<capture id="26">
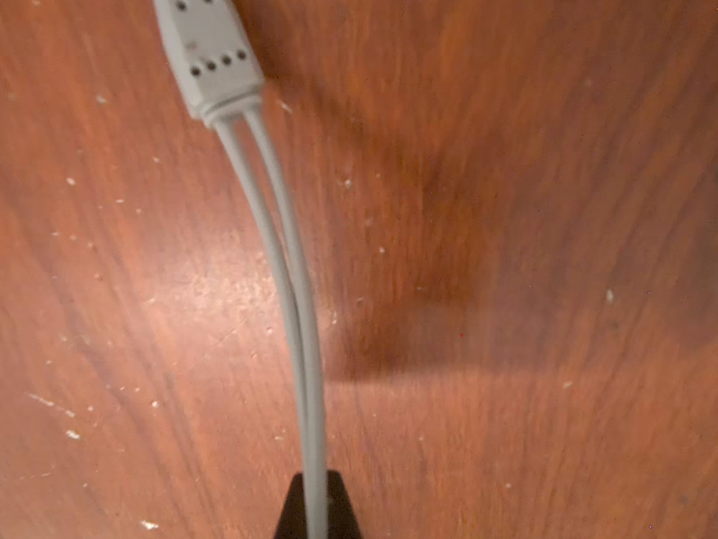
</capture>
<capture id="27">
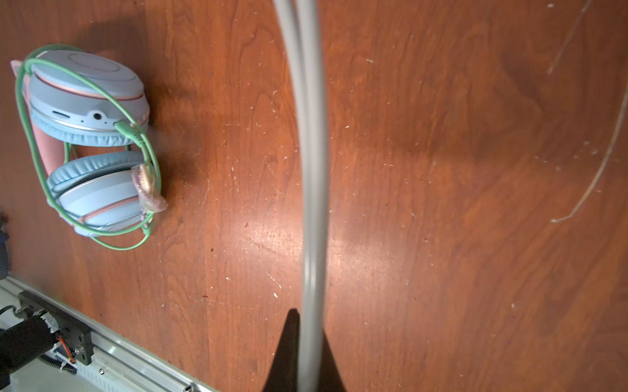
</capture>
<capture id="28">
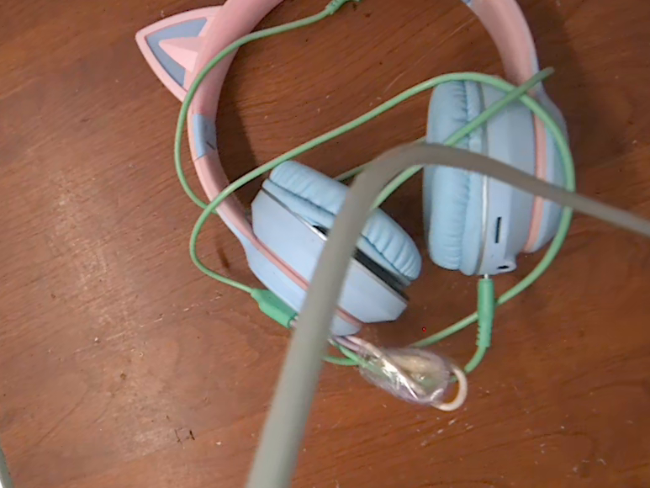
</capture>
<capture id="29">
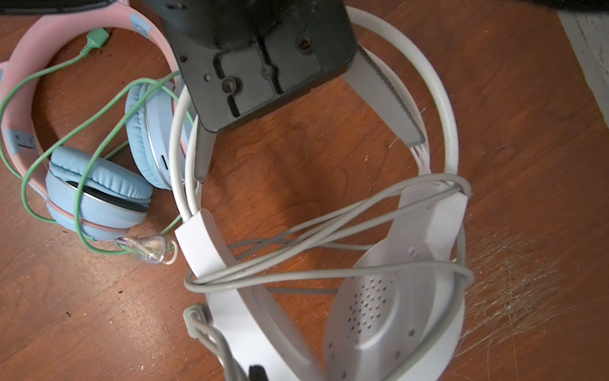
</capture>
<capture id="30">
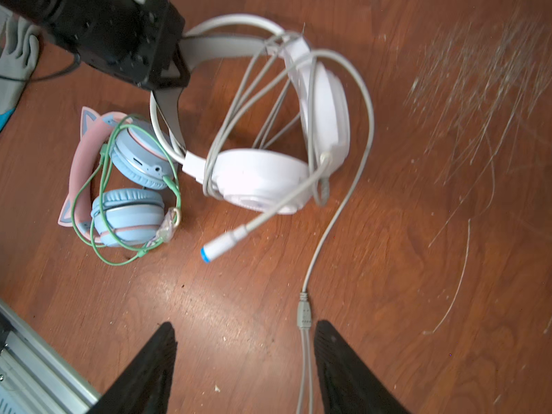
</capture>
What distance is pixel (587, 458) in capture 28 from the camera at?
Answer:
Depth: 0.339 m.
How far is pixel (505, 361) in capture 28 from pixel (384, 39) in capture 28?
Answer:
Looks like 0.178 m.
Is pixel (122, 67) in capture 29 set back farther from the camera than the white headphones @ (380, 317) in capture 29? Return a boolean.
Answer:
True
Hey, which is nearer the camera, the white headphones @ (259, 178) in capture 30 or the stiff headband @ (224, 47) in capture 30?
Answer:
The white headphones, I think.
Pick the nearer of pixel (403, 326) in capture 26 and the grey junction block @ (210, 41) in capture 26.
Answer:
Going with the grey junction block @ (210, 41) in capture 26.
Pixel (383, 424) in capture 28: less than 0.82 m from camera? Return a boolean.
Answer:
True
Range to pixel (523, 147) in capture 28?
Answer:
The depth is 0.256 m.
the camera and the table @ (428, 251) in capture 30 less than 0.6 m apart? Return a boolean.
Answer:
True
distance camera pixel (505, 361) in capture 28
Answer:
I'd estimate 0.337 m.
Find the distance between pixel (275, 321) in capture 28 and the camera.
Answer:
The camera is 0.334 m from pixel (275, 321) in capture 28.
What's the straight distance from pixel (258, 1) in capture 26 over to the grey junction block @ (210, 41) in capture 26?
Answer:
Around 0.013 m.
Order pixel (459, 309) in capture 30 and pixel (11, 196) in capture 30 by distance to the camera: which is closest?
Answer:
Pixel (459, 309) in capture 30 is in front.
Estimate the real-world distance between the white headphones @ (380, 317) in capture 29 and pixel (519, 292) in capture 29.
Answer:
About 0.272 m apart.
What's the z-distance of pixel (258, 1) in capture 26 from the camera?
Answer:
Depth: 0.073 m.
